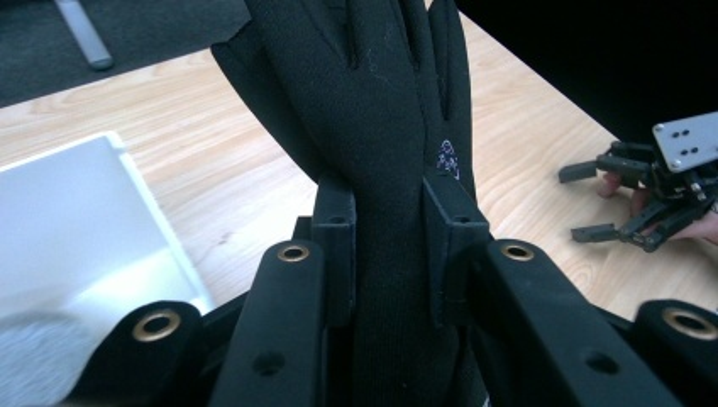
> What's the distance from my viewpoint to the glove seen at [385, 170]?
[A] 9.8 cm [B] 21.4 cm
A
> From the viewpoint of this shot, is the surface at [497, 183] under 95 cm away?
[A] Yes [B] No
A
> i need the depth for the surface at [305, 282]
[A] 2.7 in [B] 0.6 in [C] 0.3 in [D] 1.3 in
A
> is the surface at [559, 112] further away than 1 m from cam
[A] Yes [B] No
B
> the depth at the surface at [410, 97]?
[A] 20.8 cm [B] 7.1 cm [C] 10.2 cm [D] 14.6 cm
C
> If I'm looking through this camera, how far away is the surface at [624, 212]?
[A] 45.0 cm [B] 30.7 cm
A
